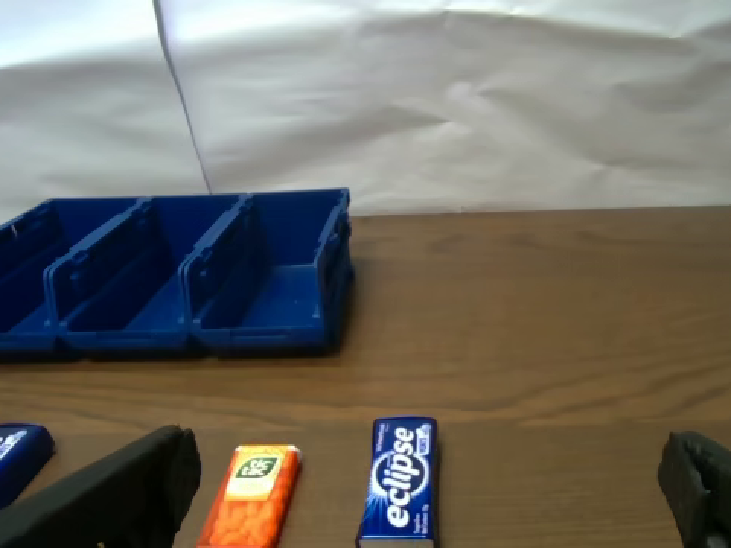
fingertip-to-tray @ (148,282) distance (inches):
17.4
